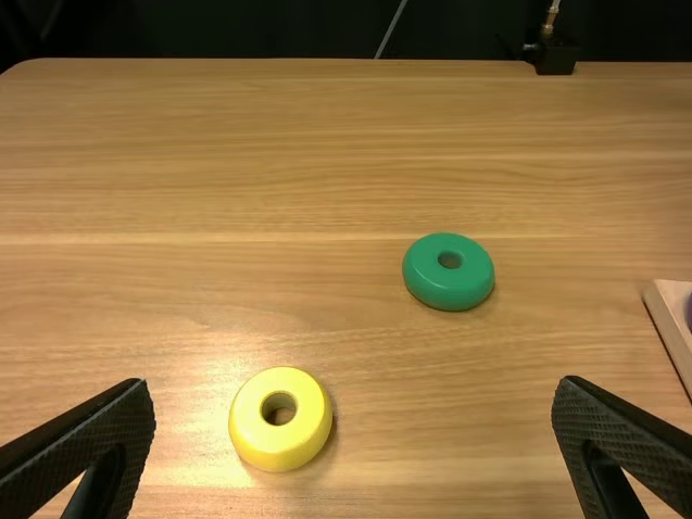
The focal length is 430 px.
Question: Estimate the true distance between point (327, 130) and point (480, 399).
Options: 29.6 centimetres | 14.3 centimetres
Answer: 29.6 centimetres

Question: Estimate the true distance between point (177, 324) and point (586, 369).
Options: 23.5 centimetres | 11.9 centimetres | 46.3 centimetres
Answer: 23.5 centimetres

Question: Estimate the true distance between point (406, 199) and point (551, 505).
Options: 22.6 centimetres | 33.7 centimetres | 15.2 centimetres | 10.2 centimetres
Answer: 22.6 centimetres

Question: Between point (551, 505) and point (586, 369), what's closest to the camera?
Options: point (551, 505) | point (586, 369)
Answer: point (551, 505)

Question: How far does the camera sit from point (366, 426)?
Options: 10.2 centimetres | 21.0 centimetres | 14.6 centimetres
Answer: 21.0 centimetres

